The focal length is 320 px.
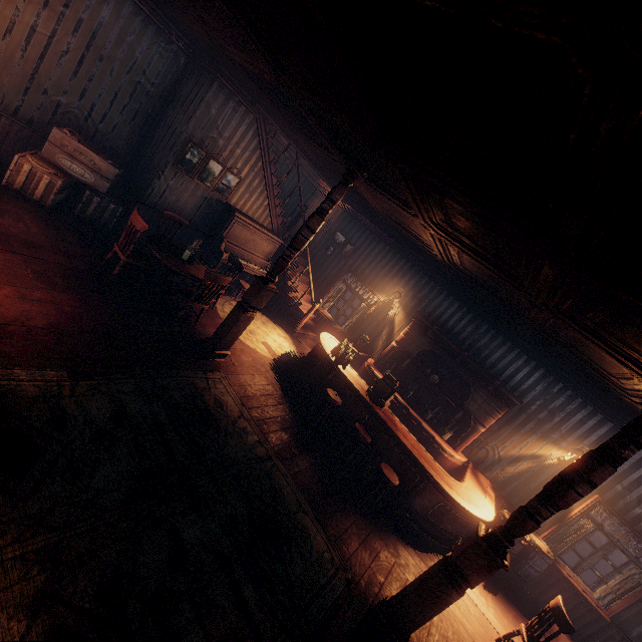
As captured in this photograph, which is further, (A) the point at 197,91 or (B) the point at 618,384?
(A) the point at 197,91

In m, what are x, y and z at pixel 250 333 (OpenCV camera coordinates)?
(-1.65, 0.29, 7.47)

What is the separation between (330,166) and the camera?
6.59 meters

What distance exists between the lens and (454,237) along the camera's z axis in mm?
4203

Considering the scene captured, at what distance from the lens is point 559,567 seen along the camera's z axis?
668 cm

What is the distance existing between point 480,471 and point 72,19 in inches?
475

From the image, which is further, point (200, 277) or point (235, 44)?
point (200, 277)

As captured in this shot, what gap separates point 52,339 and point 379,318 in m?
7.56

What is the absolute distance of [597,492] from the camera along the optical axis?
6676 millimetres

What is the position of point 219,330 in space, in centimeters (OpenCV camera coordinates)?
(-176, 16, 555)

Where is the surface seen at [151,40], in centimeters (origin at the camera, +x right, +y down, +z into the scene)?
(-325, -539, 618)

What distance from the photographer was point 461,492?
5879 millimetres

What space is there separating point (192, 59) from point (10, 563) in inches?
326

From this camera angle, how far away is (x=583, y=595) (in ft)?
21.4

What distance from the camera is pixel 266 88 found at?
4.91 meters

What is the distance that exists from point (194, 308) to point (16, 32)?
5125mm

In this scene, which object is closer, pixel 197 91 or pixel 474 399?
pixel 197 91

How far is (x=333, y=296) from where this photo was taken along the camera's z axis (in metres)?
10.3

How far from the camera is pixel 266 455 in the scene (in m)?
4.55

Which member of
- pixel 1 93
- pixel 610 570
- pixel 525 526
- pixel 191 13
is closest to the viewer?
pixel 525 526

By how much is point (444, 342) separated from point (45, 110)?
9.58m

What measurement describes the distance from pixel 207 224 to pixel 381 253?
198 inches

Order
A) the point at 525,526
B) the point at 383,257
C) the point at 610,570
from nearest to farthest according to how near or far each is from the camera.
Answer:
the point at 525,526 < the point at 383,257 < the point at 610,570
